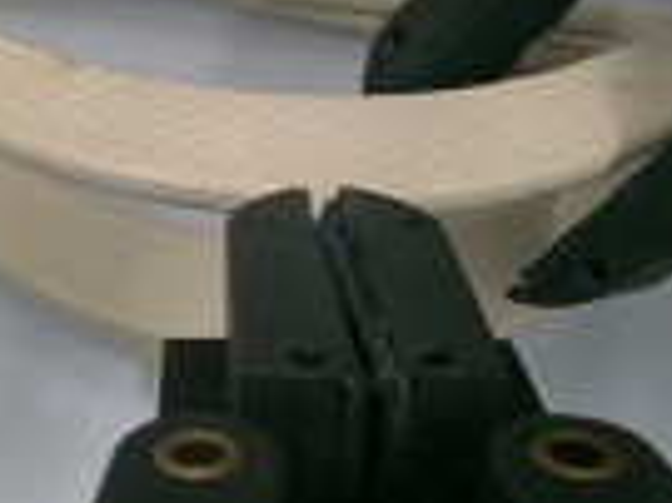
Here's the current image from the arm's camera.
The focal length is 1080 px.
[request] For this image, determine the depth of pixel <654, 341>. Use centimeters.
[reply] Seen from the camera, pixel <654, 341> lies at a depth of 17.9 centimeters.
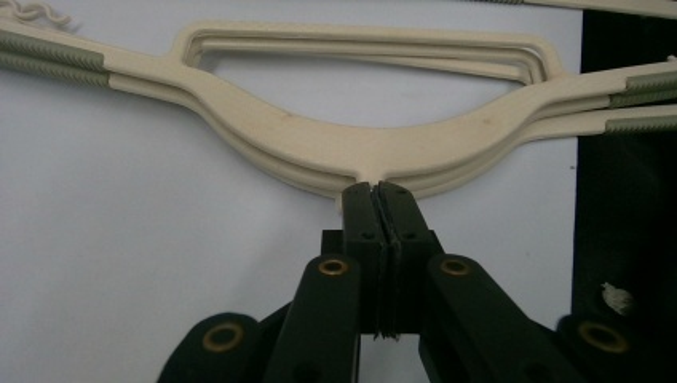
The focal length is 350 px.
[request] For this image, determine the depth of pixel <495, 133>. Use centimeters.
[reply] Seen from the camera, pixel <495, 133> lies at a depth of 10.9 centimeters.
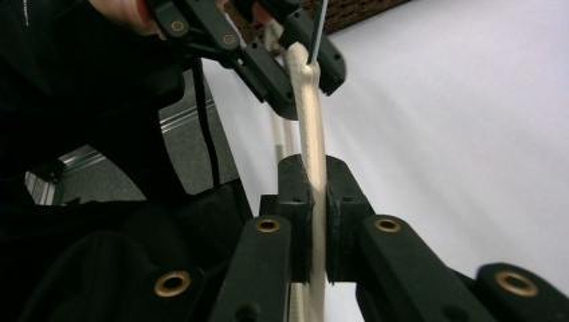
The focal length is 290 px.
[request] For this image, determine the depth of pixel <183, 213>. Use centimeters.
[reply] Seen from the camera, pixel <183, 213> lies at a depth of 37.8 centimeters.
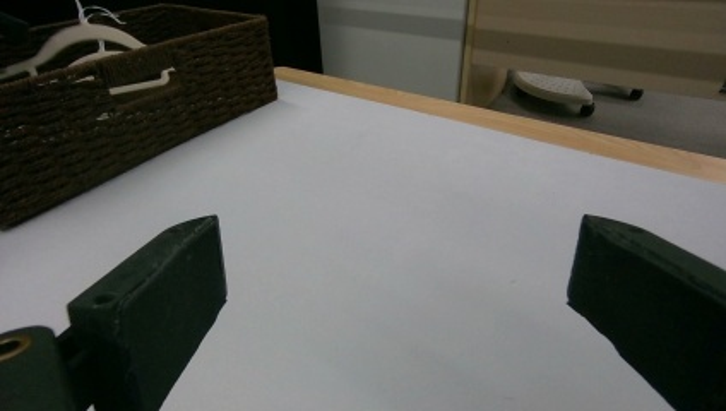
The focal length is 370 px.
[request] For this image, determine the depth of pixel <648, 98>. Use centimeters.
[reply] Seen from the camera, pixel <648, 98> lies at a depth of 180.5 centimeters.
